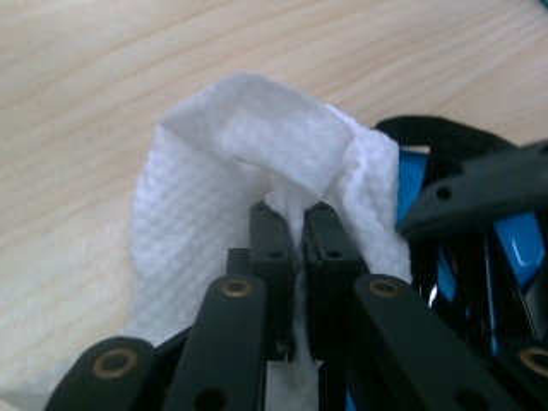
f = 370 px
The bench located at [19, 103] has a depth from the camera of 11 centimetres.
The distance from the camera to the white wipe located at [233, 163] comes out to 10 centimetres.
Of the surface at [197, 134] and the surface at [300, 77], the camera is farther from the surface at [300, 77].
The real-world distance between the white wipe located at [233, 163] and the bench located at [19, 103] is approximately 7 centimetres.
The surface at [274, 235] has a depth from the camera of 8 centimetres.
